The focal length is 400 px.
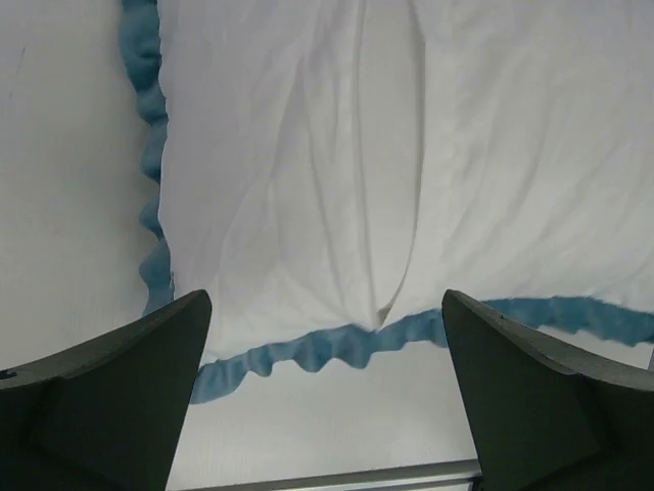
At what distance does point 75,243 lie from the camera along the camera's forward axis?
14.77 inches

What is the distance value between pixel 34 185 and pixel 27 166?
0.057ft

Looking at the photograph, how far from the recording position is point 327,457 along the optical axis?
1.738 ft

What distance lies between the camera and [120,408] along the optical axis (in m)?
0.089

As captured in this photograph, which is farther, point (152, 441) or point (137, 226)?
point (137, 226)

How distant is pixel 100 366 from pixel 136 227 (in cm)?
33.6

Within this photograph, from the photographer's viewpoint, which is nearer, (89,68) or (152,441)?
(152,441)

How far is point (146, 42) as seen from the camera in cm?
34.9

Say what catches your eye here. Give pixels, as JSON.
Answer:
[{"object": "ruffle", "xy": [307, 353]}, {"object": "white cover", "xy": [307, 152]}]

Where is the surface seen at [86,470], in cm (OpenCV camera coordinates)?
(-4.5, 4.2, 7.8)

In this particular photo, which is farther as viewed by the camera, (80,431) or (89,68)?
(89,68)

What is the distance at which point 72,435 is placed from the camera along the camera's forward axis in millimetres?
73

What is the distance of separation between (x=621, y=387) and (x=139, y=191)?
396 mm

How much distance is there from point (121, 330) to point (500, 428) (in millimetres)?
100

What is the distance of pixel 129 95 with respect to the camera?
37.1 centimetres

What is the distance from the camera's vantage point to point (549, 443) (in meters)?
0.078

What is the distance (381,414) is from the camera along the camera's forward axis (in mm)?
535

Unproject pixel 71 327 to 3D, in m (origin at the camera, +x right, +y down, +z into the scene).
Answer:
(-0.238, 0.073, 0.391)
